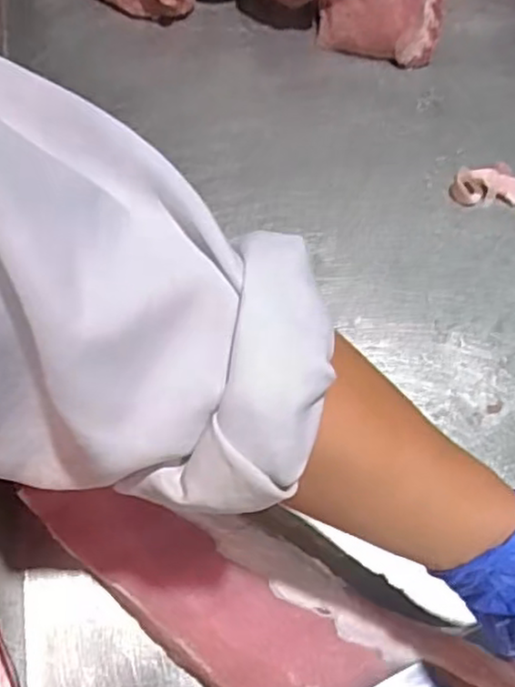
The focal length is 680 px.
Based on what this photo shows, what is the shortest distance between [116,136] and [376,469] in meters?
0.169

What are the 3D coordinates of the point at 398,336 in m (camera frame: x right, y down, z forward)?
(0.122, -0.005, 0.586)

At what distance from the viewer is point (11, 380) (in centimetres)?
26.5

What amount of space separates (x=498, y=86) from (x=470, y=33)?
0.081 meters

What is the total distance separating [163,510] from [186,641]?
8.9 cm

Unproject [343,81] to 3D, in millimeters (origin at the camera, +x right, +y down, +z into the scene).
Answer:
(89, -266, 723)

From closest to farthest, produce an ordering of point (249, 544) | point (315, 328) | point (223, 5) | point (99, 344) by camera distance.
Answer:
point (99, 344), point (315, 328), point (249, 544), point (223, 5)

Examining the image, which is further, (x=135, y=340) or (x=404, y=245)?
(x=404, y=245)

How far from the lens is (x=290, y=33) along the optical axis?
0.748 meters

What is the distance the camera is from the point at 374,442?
29.2cm

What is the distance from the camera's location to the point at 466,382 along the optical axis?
569mm

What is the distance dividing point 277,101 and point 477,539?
1.746ft

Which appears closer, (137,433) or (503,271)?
(137,433)

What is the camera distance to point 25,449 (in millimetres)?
293

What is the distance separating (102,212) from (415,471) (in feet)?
0.556

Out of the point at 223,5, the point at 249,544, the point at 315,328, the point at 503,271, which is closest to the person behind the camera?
the point at 315,328

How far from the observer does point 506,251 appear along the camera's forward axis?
24.80 inches

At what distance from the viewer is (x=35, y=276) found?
217mm

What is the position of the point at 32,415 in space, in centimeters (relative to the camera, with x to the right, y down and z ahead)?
(-9.4, 3.1, 28.6)

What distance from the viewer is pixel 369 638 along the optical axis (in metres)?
0.422

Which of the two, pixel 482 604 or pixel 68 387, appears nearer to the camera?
pixel 68 387

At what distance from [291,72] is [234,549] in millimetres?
497

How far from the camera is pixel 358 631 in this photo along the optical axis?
0.425 m
